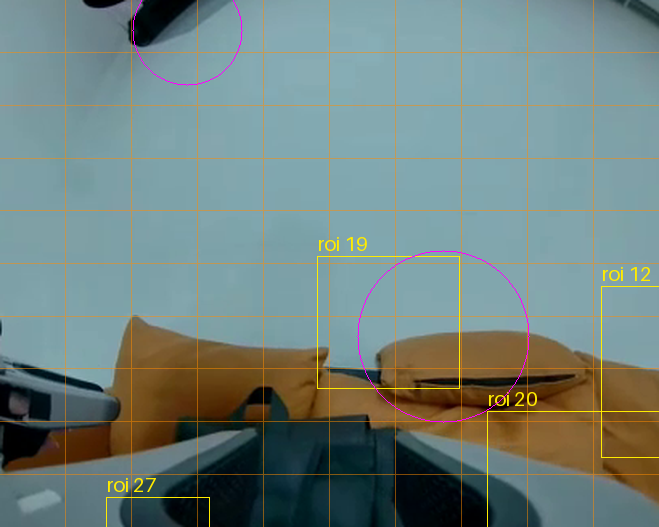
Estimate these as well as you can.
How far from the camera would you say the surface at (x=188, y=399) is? 0.336 m
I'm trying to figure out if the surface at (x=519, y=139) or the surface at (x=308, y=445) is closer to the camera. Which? The surface at (x=308, y=445)
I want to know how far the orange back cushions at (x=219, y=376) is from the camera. 0.351 m
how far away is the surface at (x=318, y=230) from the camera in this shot 0.563 m
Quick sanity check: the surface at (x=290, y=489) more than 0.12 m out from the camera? Yes
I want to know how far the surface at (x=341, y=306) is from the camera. 0.520 m
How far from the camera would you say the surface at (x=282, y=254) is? 0.573 m
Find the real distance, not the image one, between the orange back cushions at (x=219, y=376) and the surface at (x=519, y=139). 0.838 m
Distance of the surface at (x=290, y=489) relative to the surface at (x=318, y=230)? 0.492 m
